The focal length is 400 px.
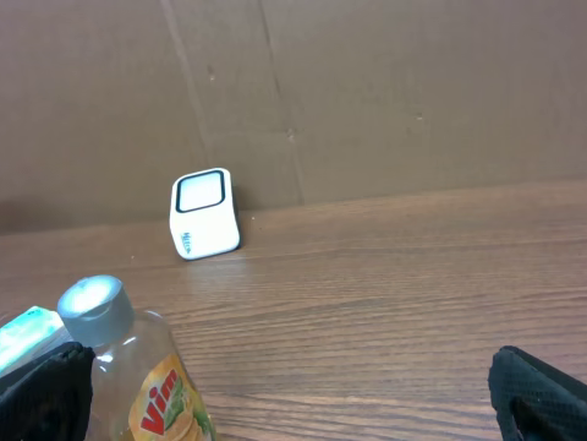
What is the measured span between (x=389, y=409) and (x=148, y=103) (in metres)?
0.57

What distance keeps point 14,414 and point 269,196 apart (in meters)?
0.61

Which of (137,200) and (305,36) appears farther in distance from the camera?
(137,200)

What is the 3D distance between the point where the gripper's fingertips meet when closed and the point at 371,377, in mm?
245

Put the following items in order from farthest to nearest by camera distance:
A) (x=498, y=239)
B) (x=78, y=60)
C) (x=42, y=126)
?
(x=42, y=126), (x=78, y=60), (x=498, y=239)

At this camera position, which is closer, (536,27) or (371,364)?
(371,364)

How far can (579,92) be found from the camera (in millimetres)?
496

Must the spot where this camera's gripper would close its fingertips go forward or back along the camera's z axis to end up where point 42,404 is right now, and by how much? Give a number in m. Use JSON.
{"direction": "back", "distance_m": 0.017}

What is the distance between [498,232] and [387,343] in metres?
0.22

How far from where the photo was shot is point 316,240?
53.6 cm

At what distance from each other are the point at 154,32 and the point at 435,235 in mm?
492

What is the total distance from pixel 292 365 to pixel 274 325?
61 mm

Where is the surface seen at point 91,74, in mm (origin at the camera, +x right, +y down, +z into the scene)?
(-327, -237, 644)

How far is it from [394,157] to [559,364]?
366mm

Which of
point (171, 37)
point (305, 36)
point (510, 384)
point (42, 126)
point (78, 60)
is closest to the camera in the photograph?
point (510, 384)

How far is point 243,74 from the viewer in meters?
0.58

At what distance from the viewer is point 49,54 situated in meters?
0.65

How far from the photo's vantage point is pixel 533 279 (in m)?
0.38

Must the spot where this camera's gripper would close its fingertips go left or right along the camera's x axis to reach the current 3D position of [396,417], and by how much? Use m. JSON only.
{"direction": "right", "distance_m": 0.072}

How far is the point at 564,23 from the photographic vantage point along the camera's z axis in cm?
46.6

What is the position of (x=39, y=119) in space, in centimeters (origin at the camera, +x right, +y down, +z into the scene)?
(-45.3, -18.0, 71.0)

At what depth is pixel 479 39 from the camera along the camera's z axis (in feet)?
1.62

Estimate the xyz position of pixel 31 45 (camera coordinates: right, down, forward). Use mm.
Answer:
(-425, -283, 645)

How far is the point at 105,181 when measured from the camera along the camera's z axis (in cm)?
74.1

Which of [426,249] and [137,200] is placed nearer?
[426,249]

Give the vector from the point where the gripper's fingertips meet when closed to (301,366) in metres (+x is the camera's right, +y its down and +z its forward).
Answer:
(0.005, 0.091, 0.245)

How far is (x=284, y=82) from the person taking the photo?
0.58 m
